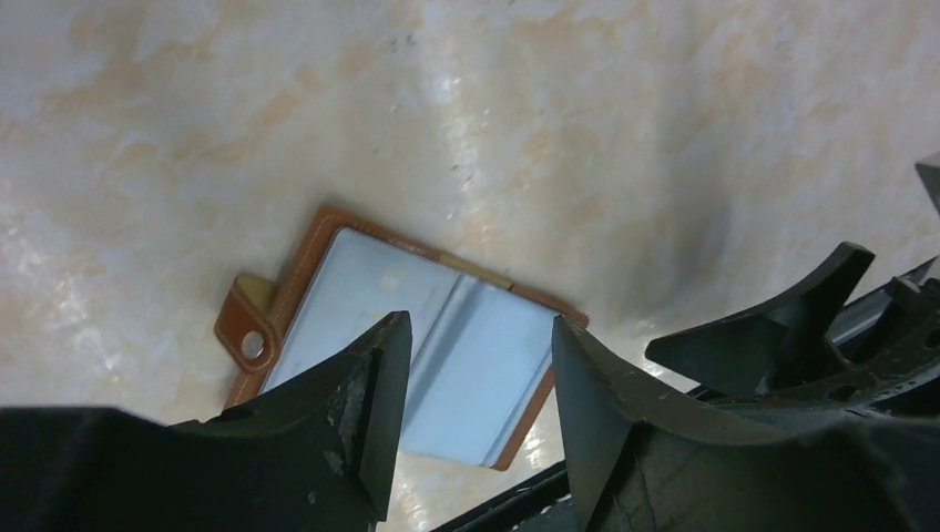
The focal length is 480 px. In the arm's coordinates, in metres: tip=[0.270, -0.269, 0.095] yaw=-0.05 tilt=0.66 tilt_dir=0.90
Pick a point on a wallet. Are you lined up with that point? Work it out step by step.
Wallet: at (367, 272)
Spot straight below the gripper: (409, 258)
Error right in the picture: about -0.019 m
Error up in the picture: about -0.003 m
Picture right, in the arm's axes = (cos(yaw), sin(yaw)) = (cos(-0.05), sin(-0.05)) = (0.999, -0.050)
Picture up, in the arm's axes = (-sin(yaw), cos(yaw)) = (0.050, 0.999)
Move = error right * picture right + error up * picture up = -0.019 * (0.999, -0.050) + (-0.003) * (0.050, 0.999) = (-0.019, -0.002) m
Goal = tip + move = (0.270, -0.269) + (-0.019, -0.002) = (0.251, -0.271) m
Length of the move = sqrt((-0.019)^2 + (-0.002)^2) = 0.019 m
Lined up (within 0.02 m)? 0.019 < 0.02, so yes
